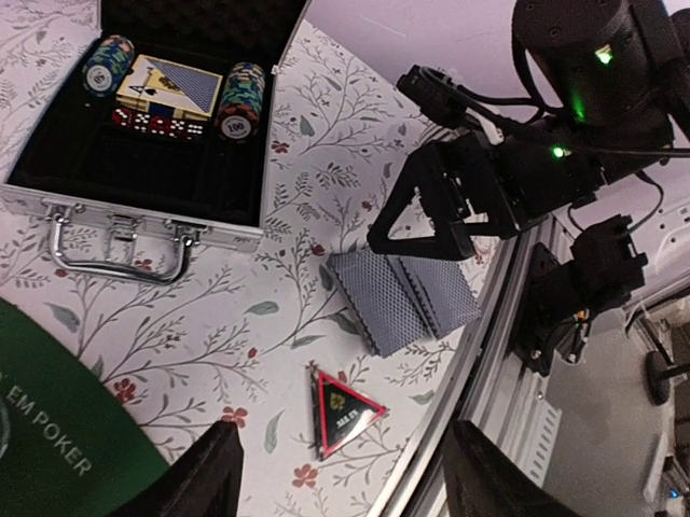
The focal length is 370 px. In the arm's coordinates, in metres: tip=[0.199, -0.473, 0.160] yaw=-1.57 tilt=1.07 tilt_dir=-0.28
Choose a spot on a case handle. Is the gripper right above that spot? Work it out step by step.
Case handle: at (185, 237)
Going straight down, the gripper lands at: (235, 445)
Offset right in the picture ≈ -0.056 m
Offset up in the picture ≈ 0.129 m
Picture right, in the arm's axes = (cos(yaw), sin(yaw)) = (cos(-1.57), sin(-1.57)) = (0.001, -1.000)
Picture up, in the arm's axes = (-sin(yaw), cos(yaw)) = (1.000, 0.001)
Move = offset right * picture right + offset up * picture up = -0.056 * (0.001, -1.000) + 0.129 * (1.000, 0.001) = (0.129, 0.056) m
Goal = tip + move = (0.199, -0.473) + (0.129, 0.056) = (0.328, -0.417) m
Length of the move = sqrt(0.129^2 + 0.056^2) = 0.141 m
Lined up (within 0.02 m)? 0.141 >= 0.02, so no
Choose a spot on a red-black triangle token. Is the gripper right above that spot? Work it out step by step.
Red-black triangle token: at (343, 414)
Going straight down, the gripper lands at: (235, 445)
Offset right in the picture ≈ 0.072 m
Offset up in the picture ≈ 0.027 m
Picture right, in the arm's axes = (cos(yaw), sin(yaw)) = (cos(-1.57), sin(-1.57)) = (0.001, -1.000)
Picture up, in the arm's axes = (-sin(yaw), cos(yaw)) = (1.000, 0.001)
Move = offset right * picture right + offset up * picture up = 0.072 * (0.001, -1.000) + 0.027 * (1.000, 0.001) = (0.027, -0.072) m
Goal = tip + move = (0.199, -0.473) + (0.027, -0.072) = (0.226, -0.545) m
Length of the move = sqrt(0.027^2 + (-0.072)^2) = 0.077 m
Lined up (within 0.02 m)? 0.077 >= 0.02, so no
